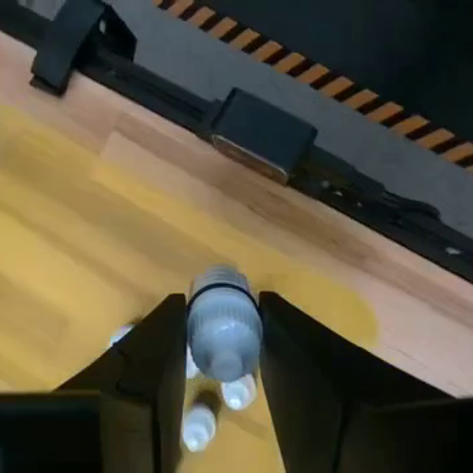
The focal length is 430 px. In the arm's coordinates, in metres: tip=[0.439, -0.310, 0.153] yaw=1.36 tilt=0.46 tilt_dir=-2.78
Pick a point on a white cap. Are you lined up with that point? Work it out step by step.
White cap: pixel (200, 419)
Spot straight below the gripper: (226, 314)
Gap right in the picture ≈ -0.036 m
Gap up in the picture ≈ -0.073 m
Picture right, in the arm's axes = (cos(yaw), sin(yaw)) = (cos(1.36), sin(1.36)) = (0.209, 0.978)
Picture up, in the arm's axes = (-sin(yaw), cos(yaw)) = (-0.978, 0.209)
Move = gap right × picture right + gap up × picture up = -0.036 × (0.209, 0.978) + (-0.073) × (-0.978, 0.209) = (0.064, -0.050) m
Target = tip + move = (0.439, -0.310) + (0.064, -0.050) = (0.503, -0.360) m
Length of the move = √(0.064² + (-0.050)²) = 0.081 m
Lined up (within 0.02 m)? 0.081 ≥ 0.02, so no
